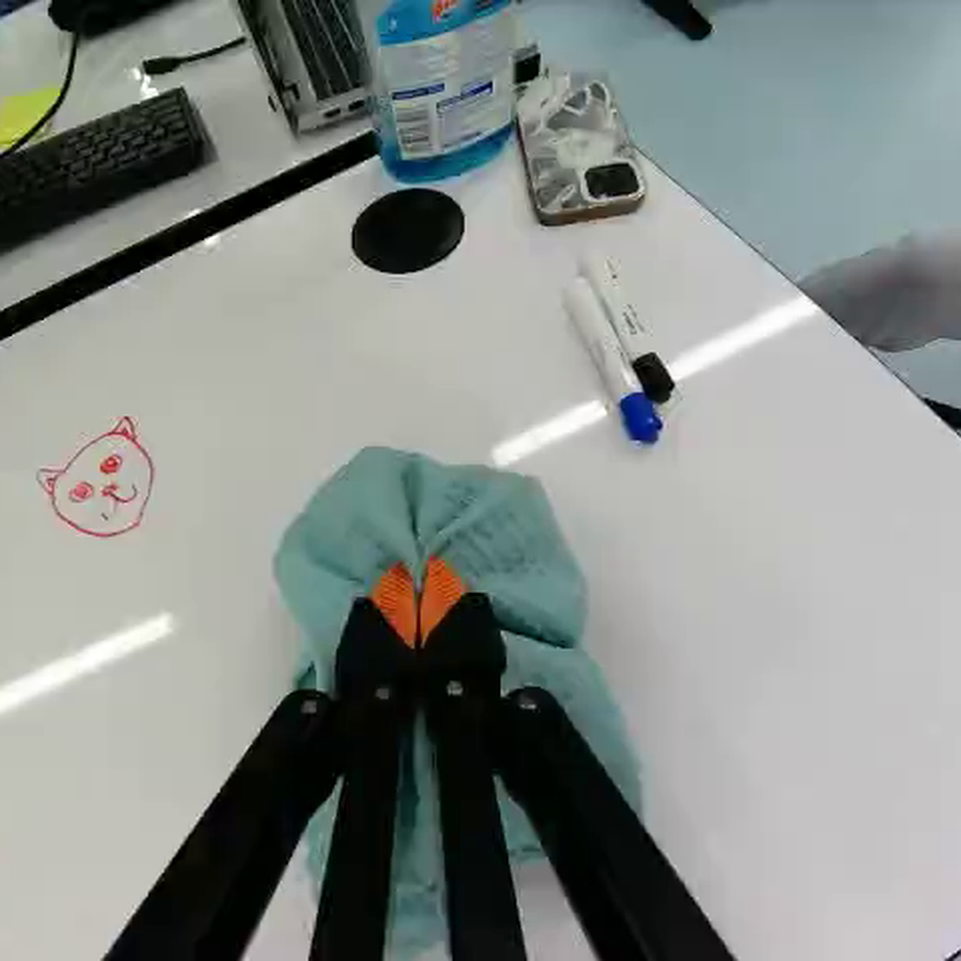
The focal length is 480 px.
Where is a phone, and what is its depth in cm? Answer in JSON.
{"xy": [577, 145], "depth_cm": 37.0}
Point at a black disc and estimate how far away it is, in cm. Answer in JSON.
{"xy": [407, 231], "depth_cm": 37.5}
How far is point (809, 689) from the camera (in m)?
0.229
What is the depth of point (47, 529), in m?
0.324
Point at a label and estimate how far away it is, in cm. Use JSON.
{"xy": [447, 79], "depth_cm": 32.5}
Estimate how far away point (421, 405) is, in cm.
31.9
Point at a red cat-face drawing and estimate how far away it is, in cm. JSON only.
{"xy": [101, 491], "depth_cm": 33.0}
